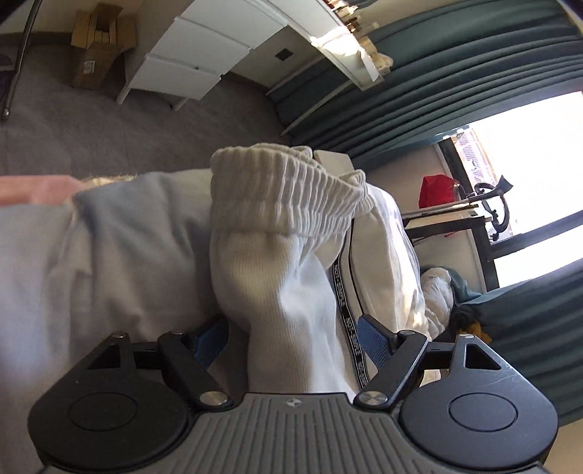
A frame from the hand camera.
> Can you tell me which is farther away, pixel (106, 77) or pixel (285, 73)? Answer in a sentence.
When pixel (106, 77) and pixel (285, 73) are compared by camera distance, the farther is pixel (285, 73).
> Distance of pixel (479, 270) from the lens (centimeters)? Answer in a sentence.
The camera sees pixel (479, 270) at a depth of 140 cm.
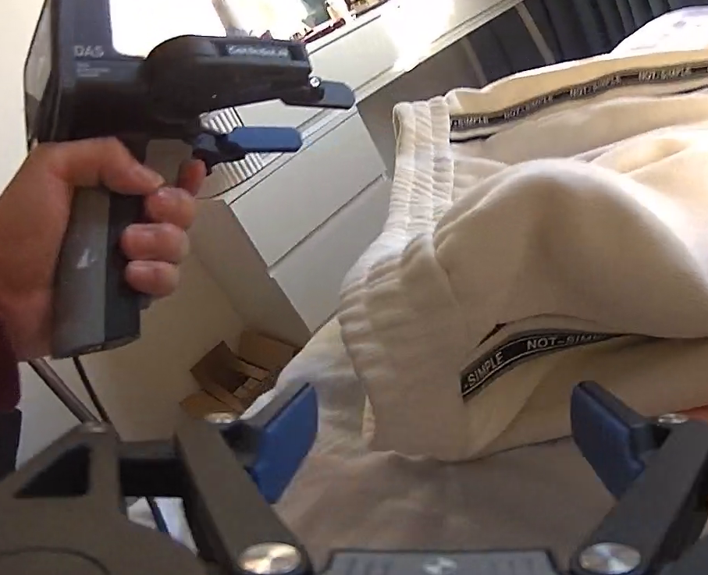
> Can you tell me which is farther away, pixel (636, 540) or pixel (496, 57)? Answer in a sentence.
When pixel (636, 540) and pixel (496, 57) are compared by camera distance, the farther is pixel (496, 57).
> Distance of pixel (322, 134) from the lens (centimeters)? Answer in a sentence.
The camera sees pixel (322, 134) at a depth of 121 cm.
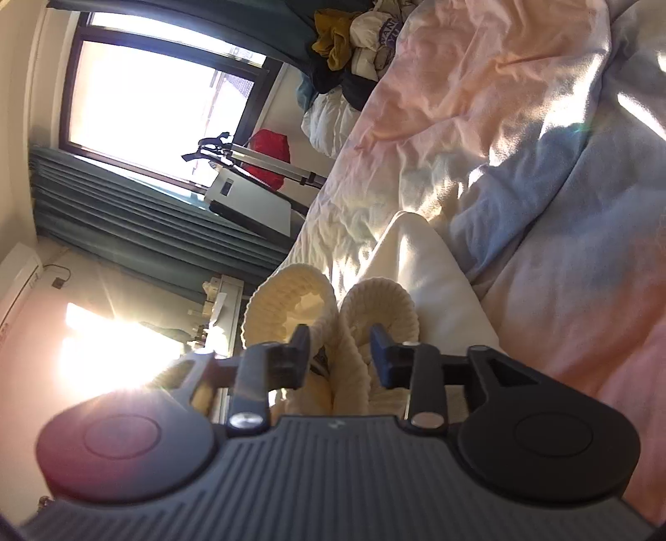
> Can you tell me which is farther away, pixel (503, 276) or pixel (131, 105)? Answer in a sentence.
When pixel (503, 276) and pixel (131, 105) are compared by camera distance, the farther is pixel (131, 105).
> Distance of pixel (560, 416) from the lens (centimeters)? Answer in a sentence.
The camera sees pixel (560, 416) at a depth of 5 cm.
